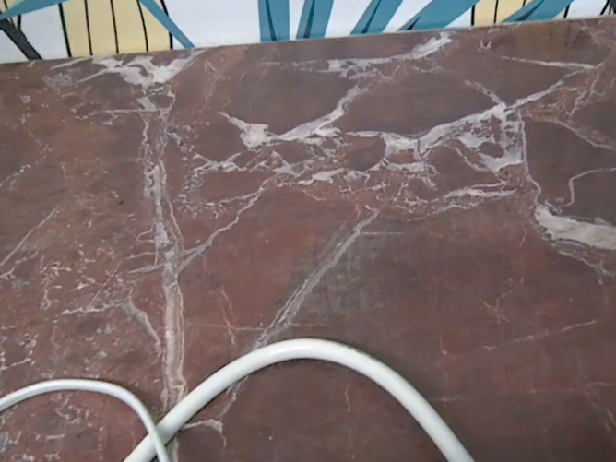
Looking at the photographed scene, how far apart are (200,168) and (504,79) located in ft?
0.625

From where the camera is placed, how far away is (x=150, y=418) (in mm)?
255

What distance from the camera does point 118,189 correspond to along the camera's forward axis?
352 millimetres

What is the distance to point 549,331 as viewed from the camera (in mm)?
251

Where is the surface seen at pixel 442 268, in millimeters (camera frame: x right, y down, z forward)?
(64, 17, 283)

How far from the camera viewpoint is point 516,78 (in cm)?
37.5

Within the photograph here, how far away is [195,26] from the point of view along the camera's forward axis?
47.3 cm

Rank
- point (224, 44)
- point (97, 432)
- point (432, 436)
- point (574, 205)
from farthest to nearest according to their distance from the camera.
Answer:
point (224, 44), point (574, 205), point (97, 432), point (432, 436)

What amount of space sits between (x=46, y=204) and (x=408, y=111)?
0.204 meters

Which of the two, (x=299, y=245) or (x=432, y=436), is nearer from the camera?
(x=432, y=436)

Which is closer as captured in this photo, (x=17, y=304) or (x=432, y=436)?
(x=432, y=436)

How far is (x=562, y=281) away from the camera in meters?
0.268

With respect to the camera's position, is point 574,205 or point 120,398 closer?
point 120,398

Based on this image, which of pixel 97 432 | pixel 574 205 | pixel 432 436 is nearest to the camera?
pixel 432 436

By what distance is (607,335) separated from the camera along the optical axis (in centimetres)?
24.6

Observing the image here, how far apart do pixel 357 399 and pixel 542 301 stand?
0.302 feet

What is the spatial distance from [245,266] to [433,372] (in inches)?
4.07

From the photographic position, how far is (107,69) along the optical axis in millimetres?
435

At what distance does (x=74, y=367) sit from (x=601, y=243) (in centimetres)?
24.1

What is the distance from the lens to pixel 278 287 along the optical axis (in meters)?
0.291

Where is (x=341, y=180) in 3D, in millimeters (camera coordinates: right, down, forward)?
(20, -25, 333)

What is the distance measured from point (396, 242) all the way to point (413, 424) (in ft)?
0.300

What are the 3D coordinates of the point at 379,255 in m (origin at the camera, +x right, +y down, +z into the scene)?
(0.036, 0.011, 0.295)
